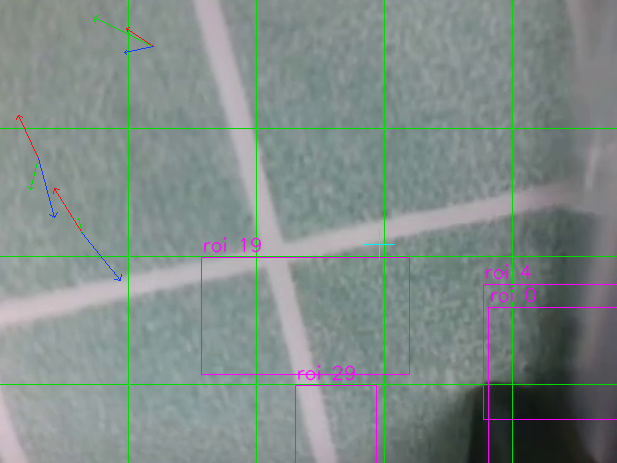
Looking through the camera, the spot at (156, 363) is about 4 inches away.
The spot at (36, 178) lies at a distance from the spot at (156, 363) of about 1 inch.
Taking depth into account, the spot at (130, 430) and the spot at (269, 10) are 2 inches apart.
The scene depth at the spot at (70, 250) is 4 inches.
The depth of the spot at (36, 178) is 4 inches.
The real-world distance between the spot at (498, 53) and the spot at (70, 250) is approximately 2 inches.
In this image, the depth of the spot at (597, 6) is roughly 4 inches.
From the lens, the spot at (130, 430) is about 5 inches away.
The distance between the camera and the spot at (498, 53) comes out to 4 inches.
